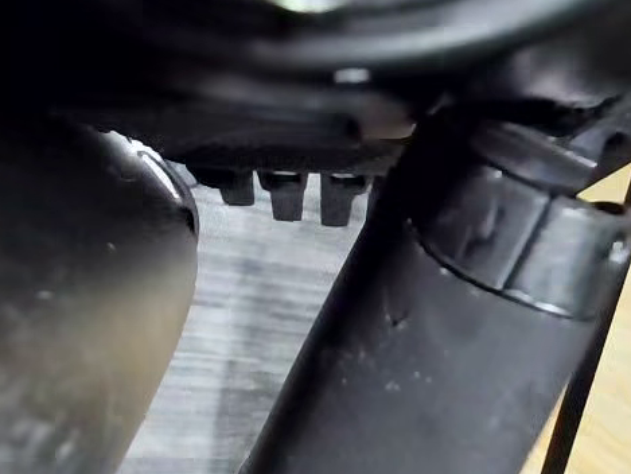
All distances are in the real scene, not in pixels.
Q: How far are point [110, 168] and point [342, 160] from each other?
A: Straight-line distance, point [110, 168] to point [342, 160]: 4.7cm.
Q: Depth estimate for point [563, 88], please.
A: The distance from the camera to point [563, 88] is 4.6cm.
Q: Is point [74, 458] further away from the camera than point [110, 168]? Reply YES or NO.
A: NO
